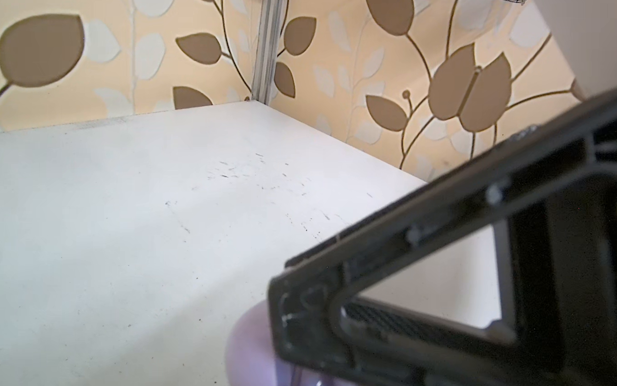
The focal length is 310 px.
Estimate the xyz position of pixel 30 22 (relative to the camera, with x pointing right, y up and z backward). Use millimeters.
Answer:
(-341, 194, -430)

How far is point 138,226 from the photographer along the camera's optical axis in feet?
1.069

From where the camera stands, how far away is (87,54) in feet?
1.613

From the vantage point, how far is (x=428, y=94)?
63.2cm

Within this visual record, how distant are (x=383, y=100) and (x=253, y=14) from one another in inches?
13.49

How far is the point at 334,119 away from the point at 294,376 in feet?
2.383

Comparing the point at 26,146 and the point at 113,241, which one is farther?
the point at 26,146

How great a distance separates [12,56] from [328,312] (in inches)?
21.54

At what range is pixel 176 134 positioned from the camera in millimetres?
522

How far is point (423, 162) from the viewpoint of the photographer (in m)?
0.673

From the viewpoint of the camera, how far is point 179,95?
64.2 cm

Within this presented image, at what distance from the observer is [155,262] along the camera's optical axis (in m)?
0.290

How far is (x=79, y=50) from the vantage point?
0.482 m

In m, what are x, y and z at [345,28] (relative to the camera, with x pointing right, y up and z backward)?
(0.085, 0.333, -0.689)

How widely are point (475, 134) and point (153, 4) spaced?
617mm

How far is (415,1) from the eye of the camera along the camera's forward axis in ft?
1.976

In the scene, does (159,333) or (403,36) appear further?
(403,36)

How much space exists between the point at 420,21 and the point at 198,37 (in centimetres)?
43.4

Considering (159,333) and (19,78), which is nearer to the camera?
(159,333)

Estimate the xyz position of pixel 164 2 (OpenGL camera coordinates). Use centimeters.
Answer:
(-23.4, 29.3, -55.7)

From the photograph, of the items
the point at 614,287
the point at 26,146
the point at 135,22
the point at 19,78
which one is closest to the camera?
the point at 614,287

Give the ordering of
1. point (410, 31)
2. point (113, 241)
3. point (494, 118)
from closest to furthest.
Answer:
1. point (113, 241)
2. point (494, 118)
3. point (410, 31)
